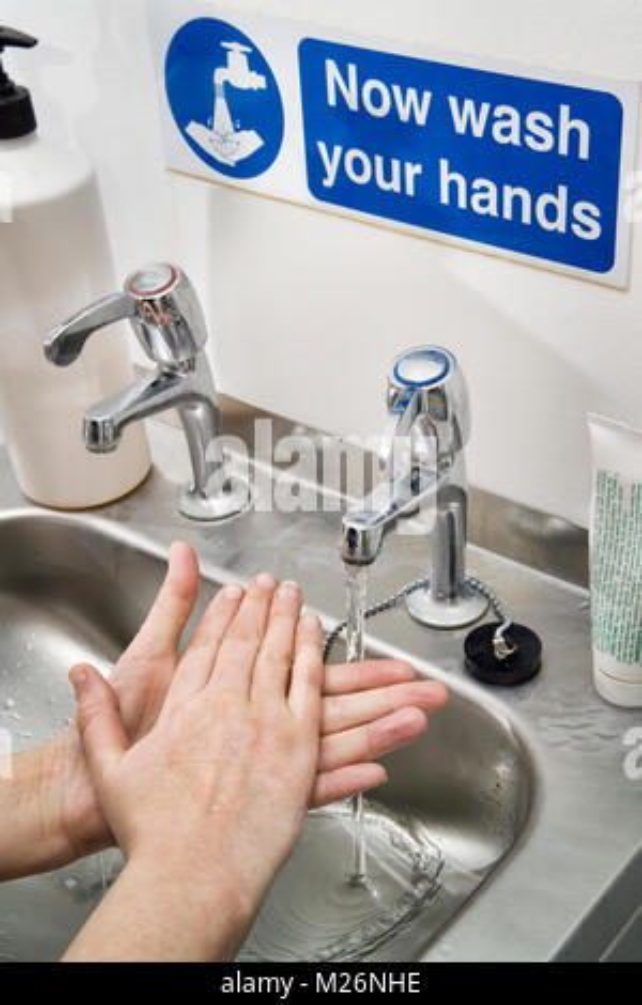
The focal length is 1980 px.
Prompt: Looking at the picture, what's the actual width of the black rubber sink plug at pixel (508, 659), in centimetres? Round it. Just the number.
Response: 5

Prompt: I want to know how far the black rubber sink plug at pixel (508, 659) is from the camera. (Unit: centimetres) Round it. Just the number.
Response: 124

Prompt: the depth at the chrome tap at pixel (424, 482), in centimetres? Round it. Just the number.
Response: 119

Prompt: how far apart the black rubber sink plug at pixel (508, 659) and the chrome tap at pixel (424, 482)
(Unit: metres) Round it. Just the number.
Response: 0.13

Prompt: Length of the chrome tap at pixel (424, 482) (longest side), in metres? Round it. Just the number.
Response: 0.16

